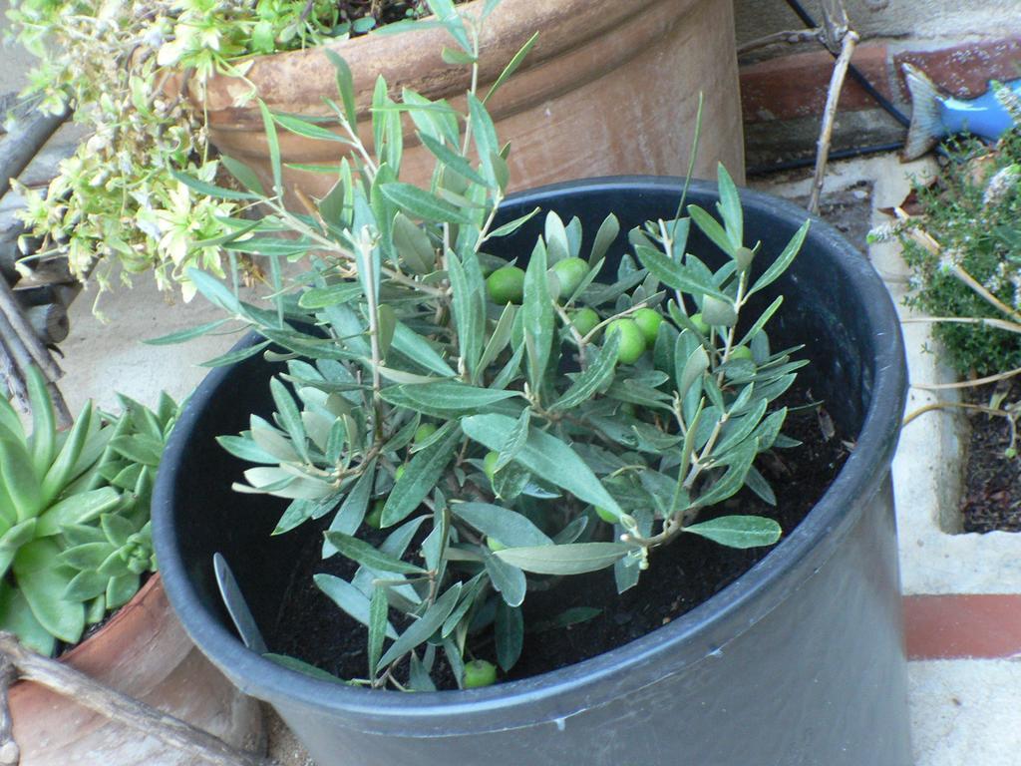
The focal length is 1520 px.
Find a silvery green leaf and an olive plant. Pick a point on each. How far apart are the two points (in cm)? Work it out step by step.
Silvery green leaf: at (542, 458), depth ≈ 53.4 cm
Olive plant: at (495, 382), depth ≈ 55.9 cm
Difference in the image plane ≈ 3.2 cm
Depth difference = 55.9 - 53.4 = 2.5 cm
Straight-line distance = √(difference in the image plane² + depth difference²) = √(3.2² + 2.5²) = 4.1 cm
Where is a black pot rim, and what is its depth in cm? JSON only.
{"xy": [617, 661], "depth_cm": 50.7}
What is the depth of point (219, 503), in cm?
67.1
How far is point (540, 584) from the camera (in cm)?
64.1
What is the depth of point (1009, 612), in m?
0.80
